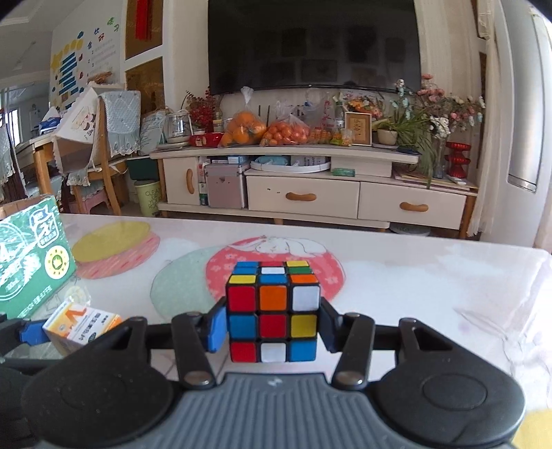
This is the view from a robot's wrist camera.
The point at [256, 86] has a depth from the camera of 120.0 cm.
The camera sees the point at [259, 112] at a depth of 127.3 cm.
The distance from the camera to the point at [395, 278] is 22.5 cm.
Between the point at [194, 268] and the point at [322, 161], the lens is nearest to the point at [194, 268].
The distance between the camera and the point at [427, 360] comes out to 5.7 cm.
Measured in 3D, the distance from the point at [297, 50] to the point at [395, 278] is 131.2 cm.
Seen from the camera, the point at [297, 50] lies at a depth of 105.1 cm.
